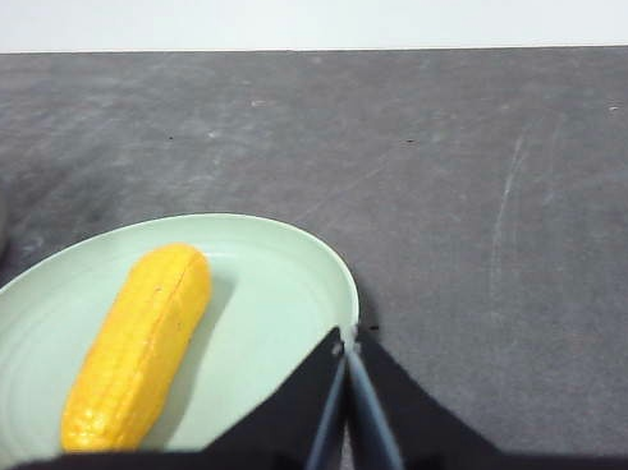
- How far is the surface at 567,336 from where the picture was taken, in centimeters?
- Around 30 centimeters.
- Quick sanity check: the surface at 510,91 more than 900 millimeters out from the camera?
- no
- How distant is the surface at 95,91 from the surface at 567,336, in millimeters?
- Looks like 604 millimeters.
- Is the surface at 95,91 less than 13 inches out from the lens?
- no
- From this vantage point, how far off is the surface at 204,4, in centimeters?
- 79 centimeters or so.
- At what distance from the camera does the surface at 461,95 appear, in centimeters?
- 60 centimeters or so.
